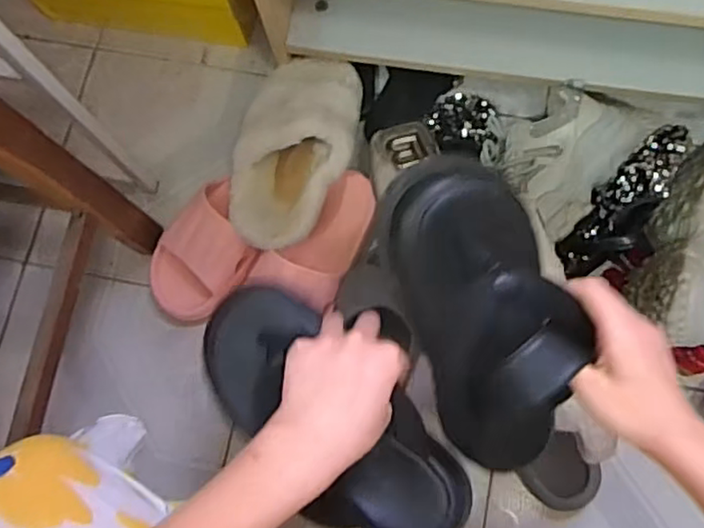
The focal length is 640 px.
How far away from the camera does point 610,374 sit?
1.344ft

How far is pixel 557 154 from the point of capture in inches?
26.95

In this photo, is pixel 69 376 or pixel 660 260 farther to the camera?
pixel 69 376

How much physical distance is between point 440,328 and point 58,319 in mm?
389

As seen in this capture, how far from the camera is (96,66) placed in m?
0.882

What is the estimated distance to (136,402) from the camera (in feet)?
2.514

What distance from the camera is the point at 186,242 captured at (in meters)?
0.746

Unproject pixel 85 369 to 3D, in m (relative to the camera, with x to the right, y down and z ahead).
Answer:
(-0.314, 0.124, 0.773)

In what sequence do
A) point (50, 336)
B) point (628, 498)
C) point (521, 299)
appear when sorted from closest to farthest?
point (521, 299) → point (50, 336) → point (628, 498)

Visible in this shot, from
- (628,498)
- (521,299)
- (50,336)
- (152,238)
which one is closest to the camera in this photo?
(521,299)

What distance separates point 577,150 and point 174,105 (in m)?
0.516

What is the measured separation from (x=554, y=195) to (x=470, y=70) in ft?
0.780

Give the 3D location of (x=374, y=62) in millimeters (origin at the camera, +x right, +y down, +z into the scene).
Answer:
(28, -256, 814)

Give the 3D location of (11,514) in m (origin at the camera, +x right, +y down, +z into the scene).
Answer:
(-0.217, 0.159, 0.420)

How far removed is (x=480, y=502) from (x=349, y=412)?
1.294ft

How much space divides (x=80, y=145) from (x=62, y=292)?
308 mm

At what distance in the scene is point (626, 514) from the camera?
0.697 meters

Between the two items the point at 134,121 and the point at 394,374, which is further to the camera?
the point at 134,121

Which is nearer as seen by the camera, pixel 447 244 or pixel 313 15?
pixel 447 244

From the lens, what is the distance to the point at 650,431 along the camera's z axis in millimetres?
398

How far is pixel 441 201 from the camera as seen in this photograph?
1.362 ft

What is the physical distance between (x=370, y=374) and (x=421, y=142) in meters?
0.392

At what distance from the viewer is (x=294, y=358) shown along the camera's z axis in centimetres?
41.5
